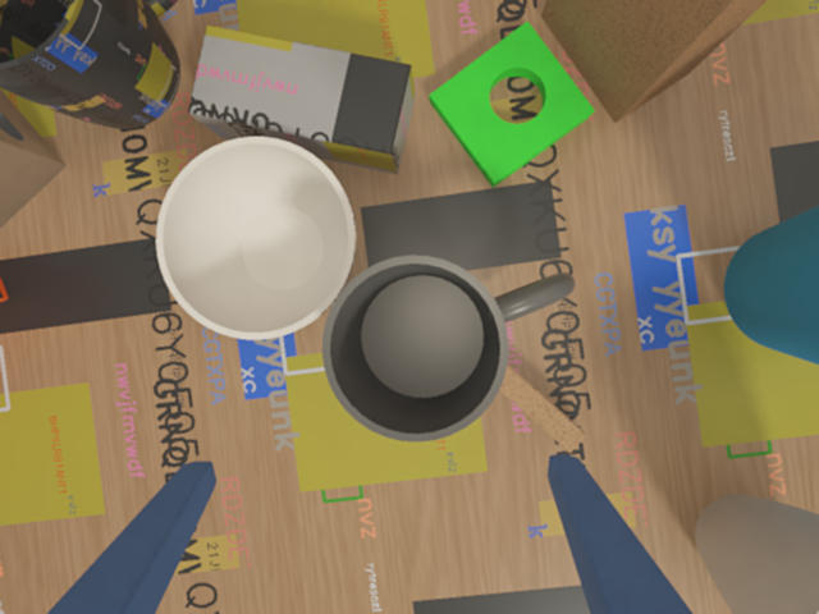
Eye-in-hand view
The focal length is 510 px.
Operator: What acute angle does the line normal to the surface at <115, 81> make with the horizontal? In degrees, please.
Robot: 3 deg
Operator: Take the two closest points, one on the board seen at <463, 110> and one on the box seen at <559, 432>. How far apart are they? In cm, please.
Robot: 8.8 centimetres
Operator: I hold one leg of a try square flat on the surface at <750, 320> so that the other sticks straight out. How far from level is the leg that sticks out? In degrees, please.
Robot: 7 deg
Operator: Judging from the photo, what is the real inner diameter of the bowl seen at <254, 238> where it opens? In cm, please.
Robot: 8.3 centimetres
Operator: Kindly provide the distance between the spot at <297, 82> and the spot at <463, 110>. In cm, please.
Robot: 8.1 centimetres
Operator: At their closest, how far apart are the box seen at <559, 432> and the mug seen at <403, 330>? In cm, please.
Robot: 0.5 centimetres
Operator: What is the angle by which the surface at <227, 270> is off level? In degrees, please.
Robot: 50 deg
